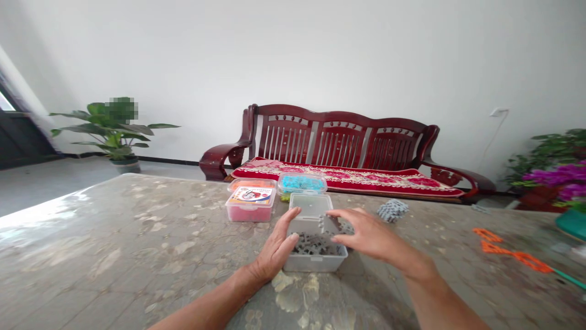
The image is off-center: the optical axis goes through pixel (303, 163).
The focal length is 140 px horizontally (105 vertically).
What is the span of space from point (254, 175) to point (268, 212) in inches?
22.62

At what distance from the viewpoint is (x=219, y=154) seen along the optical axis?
0.835 meters

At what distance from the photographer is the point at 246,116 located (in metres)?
1.208

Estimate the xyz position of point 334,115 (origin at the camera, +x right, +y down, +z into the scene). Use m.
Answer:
(0.264, -0.551, 1.248)

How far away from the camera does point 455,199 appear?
38.47 inches

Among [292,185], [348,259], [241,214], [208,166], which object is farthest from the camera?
[208,166]

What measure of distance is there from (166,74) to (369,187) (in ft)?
8.191

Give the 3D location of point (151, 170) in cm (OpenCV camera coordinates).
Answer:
(-173.9, 10.6, 163.9)

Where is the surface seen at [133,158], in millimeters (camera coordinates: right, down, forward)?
(-1676, -60, 1410)

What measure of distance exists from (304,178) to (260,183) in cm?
16.8

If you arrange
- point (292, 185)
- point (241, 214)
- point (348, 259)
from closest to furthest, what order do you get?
point (348, 259)
point (241, 214)
point (292, 185)

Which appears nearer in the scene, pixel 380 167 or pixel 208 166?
pixel 208 166

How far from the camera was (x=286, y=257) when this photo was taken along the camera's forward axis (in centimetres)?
25.4

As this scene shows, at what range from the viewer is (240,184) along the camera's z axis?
525 millimetres

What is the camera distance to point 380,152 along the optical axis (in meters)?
1.383

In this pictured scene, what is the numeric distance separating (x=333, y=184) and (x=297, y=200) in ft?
1.710

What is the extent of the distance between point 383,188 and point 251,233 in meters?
0.882

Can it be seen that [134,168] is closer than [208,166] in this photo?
No

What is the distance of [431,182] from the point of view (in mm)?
1207

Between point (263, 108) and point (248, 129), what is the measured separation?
26.9cm

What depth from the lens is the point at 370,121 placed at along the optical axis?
1288 millimetres

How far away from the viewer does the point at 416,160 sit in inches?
55.36

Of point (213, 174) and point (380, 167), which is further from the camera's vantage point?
point (380, 167)
